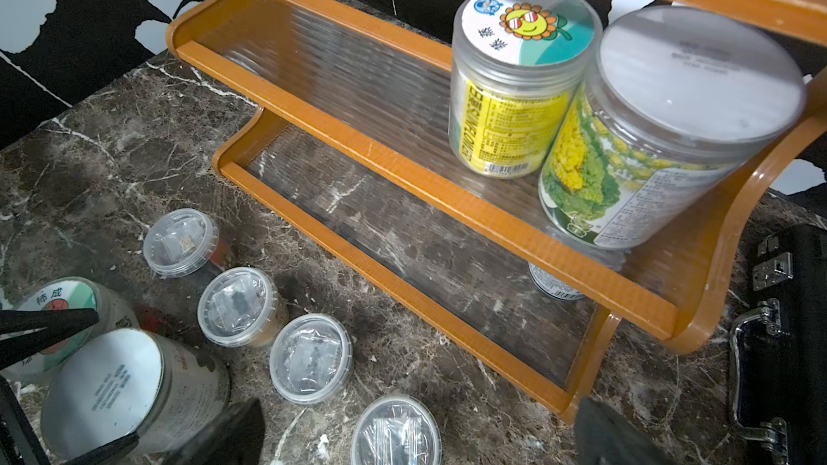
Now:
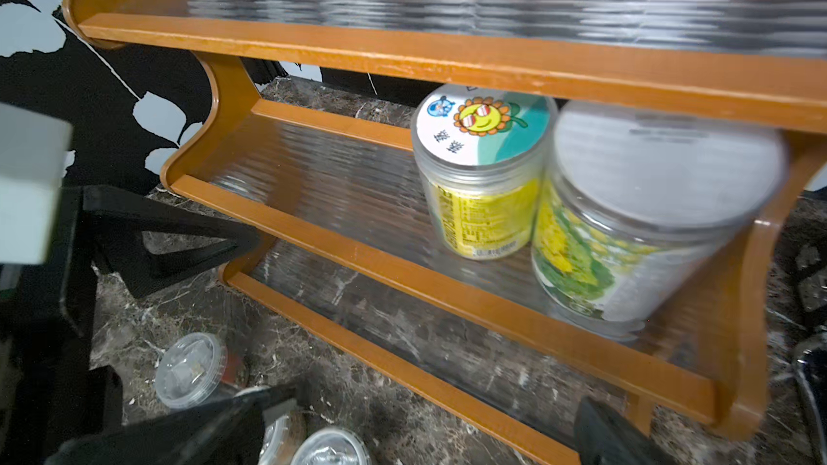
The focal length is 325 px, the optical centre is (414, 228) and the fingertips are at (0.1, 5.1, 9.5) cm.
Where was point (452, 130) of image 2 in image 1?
[497, 28]
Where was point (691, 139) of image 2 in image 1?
[725, 71]
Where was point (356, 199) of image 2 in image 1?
[369, 101]
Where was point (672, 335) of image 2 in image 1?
[649, 270]
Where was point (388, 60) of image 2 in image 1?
out of view
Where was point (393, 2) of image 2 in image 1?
out of view
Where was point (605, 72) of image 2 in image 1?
out of view
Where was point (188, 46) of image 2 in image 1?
out of view
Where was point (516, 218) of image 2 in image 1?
[536, 137]
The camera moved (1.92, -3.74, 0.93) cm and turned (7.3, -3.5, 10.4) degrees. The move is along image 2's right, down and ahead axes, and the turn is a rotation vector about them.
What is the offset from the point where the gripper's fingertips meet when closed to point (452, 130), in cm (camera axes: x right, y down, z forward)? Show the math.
Match in image 1: (497, 28)
Lens distortion: small, but non-square pixels can throw off triangulation
Depth ≈ 18.6 cm
Right of the camera ≈ 2.2 cm
Down from the camera ≈ -5.3 cm
Offset = (right, down, depth) - fingertips = (2.2, -5.3, 18.6) - (0.1, 5.1, 9.5) = (2.1, -10.4, 9.1) cm
If I closed now, would that point be between the fingertips? no
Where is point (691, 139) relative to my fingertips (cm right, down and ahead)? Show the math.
Match in image 1: (725, 71)
Lens distortion: small
With the camera's turn undone = (725, 71) rotated by (-7.3, 3.5, -10.4) degrees = (713, 58)
Parallax in y = 58 - 139 = -81 px
Pixels from centre = 58 - 228 = -170 px
Depth = (focal length * move down - pixels from centre * move ahead) / parallax = (325 * (-3.74) - (-170) * 0.93) / (-81) = (-1215.5 - (-158.1)) / (-81) = -1057.4 / (-81) = 13.1 cm
Right of the camera ≈ 11.2 cm
Down from the camera ≈ -3.4 cm
Offset = (right, down, depth) - fingertips = (11.2, -3.4, 13.1) - (0.1, 5.1, 9.5) = (11.1, -8.5, 3.6) cm
If I closed now, would that point be between the fingertips? no
